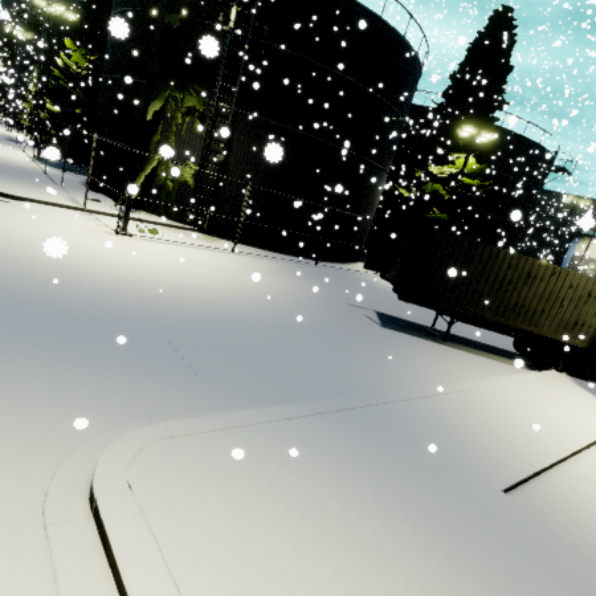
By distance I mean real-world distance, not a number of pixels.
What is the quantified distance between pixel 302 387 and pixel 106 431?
3854 mm

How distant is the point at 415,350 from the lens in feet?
43.2

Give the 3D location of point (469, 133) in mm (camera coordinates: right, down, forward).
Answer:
(10994, -10464, 26919)

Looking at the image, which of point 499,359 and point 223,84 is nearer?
point 499,359

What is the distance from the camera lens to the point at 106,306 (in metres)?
9.65

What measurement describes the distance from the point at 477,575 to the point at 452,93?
29.9 m

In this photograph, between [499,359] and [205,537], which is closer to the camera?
[205,537]

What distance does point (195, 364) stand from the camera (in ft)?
26.6

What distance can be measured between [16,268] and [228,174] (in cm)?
1234

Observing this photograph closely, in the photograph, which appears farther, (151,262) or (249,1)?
(249,1)

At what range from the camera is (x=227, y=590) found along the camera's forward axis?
3.64 metres

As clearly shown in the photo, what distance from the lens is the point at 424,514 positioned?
17.4ft

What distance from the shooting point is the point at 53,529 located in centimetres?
400

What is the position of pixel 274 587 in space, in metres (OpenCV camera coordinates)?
(-0.20, 2.64, 3.78)

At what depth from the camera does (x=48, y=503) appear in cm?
425

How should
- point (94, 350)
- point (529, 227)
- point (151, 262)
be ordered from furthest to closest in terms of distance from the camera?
point (529, 227), point (151, 262), point (94, 350)

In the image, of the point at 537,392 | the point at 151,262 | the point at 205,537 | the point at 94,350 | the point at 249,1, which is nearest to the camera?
the point at 205,537

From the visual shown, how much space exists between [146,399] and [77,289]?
4851 millimetres

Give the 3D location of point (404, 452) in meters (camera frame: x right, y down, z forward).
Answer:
(1.72, 2.48, 6.63)

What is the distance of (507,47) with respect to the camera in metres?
27.9

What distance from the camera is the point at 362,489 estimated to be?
544 cm

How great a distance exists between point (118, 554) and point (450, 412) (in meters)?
6.88

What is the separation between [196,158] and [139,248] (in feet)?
24.9
